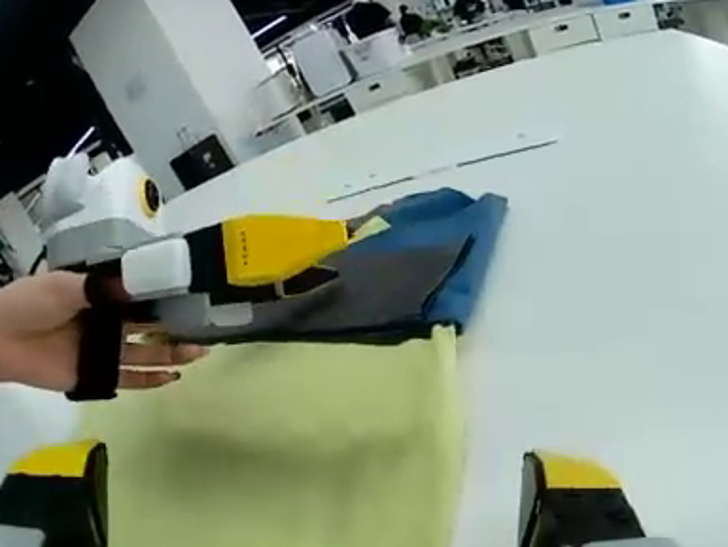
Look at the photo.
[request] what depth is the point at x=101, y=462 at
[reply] 84 millimetres.
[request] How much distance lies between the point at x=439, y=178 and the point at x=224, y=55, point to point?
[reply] 2878 millimetres.
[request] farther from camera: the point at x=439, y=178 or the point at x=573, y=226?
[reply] The point at x=439, y=178.
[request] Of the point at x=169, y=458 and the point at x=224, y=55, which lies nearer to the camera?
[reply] The point at x=169, y=458.
